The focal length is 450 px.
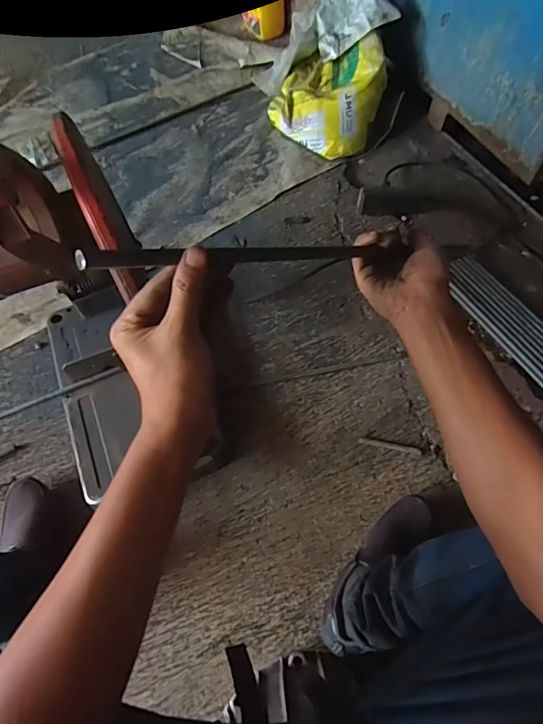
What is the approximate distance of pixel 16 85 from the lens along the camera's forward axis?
1484 mm

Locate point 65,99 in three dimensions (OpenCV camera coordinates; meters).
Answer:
(-0.676, -0.861, 1.471)

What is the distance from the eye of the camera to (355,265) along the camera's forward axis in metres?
0.47

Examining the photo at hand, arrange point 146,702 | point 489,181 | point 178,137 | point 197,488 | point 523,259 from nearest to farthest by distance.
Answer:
point 146,702, point 197,488, point 523,259, point 489,181, point 178,137

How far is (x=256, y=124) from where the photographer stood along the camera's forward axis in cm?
139.1

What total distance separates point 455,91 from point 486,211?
0.37m

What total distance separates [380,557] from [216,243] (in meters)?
0.82

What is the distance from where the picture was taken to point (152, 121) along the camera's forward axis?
4.705 feet

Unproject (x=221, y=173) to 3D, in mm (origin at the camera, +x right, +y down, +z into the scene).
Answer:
(-144, -539, 1280)

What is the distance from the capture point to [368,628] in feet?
1.88

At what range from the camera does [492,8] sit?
1061mm

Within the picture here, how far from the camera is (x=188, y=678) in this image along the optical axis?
684mm

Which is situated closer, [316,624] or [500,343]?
[316,624]

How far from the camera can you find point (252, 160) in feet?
4.28

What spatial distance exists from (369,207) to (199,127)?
0.63 m

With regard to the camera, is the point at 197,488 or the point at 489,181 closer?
the point at 197,488

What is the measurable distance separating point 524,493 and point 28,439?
875mm

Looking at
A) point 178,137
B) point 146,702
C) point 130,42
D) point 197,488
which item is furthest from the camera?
point 130,42

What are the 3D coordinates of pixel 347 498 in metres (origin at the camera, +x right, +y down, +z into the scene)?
(0.136, 0.245, 0.804)

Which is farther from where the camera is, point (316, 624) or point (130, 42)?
point (130, 42)

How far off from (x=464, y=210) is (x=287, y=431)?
78.6 cm

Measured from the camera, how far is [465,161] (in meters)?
1.28

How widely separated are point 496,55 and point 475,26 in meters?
0.10
